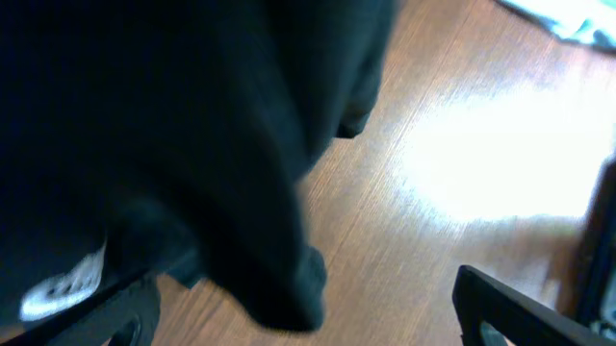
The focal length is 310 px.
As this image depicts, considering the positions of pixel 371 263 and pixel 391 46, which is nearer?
pixel 371 263

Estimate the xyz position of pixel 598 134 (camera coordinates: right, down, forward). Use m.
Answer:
(0.356, -0.049, 0.381)

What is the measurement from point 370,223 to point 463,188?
0.115 m

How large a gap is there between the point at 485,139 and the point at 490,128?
16 millimetres

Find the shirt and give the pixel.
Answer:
(280, 280)

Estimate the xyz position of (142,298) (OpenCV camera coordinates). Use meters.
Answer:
(-0.046, 0.035, 0.086)

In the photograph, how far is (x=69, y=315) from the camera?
6.7 centimetres

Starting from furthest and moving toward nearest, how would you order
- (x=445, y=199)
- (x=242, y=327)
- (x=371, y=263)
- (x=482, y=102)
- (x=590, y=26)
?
(x=590, y=26), (x=482, y=102), (x=445, y=199), (x=371, y=263), (x=242, y=327)

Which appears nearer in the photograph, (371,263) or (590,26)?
(371,263)

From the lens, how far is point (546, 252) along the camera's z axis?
13.39 inches

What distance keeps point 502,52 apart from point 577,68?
4.14 inches

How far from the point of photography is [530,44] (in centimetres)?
39.6

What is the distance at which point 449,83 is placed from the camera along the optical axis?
368 mm

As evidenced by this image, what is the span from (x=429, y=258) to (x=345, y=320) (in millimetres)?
107

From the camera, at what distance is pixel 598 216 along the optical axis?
358 mm

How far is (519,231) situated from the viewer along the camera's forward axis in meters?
0.341

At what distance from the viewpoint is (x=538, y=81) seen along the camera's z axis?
386mm

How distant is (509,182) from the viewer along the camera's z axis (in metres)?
0.352
